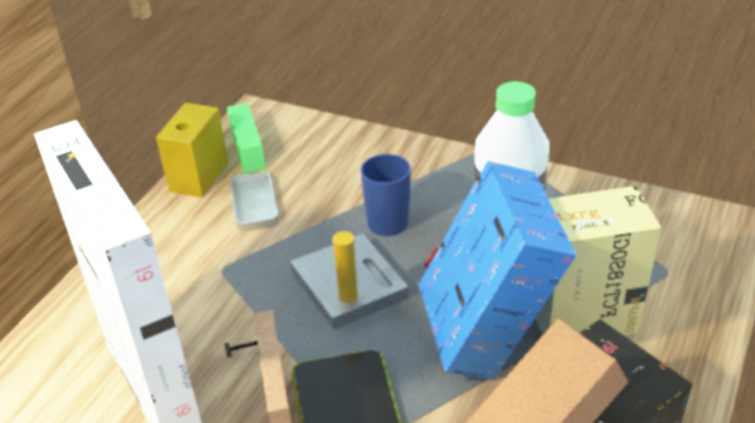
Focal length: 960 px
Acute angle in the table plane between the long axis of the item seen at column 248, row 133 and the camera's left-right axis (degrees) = 75
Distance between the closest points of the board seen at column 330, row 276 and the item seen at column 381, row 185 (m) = 0.017
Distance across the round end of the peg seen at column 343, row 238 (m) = 0.017
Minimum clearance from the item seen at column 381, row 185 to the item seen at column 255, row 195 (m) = 0.084
